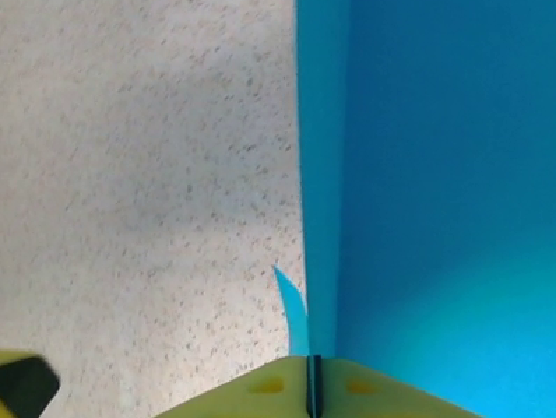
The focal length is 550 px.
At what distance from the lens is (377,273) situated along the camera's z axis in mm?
235

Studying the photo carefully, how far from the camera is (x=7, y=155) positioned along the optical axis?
0.582 metres

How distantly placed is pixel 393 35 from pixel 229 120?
134mm

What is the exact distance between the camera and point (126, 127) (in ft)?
1.379

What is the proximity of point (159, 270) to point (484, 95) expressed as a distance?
26.1cm

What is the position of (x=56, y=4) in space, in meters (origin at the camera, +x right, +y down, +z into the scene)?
(-0.201, -0.186, 0.499)

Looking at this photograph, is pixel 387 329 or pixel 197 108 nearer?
pixel 387 329

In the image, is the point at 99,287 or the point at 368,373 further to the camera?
the point at 99,287

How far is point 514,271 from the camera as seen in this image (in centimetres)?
20.6

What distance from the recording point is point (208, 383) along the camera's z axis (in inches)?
14.09

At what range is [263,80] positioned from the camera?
31.6cm

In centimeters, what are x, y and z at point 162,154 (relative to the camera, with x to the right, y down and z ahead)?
(-8.0, -3.8, 38.7)

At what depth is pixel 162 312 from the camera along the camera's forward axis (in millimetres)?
391

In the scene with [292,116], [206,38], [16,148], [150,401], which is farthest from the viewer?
[16,148]

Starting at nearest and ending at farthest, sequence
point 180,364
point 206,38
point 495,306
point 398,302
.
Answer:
point 495,306
point 398,302
point 206,38
point 180,364

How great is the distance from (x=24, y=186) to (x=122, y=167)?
18.3 centimetres

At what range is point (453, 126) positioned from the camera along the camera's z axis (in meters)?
0.217

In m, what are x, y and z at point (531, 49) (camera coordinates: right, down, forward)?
(0.097, -0.061, 0.200)

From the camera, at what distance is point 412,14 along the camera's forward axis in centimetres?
22.5

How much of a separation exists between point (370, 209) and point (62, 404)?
0.394 metres

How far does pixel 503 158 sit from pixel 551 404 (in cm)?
9.6

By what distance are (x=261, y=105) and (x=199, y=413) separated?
0.852 ft
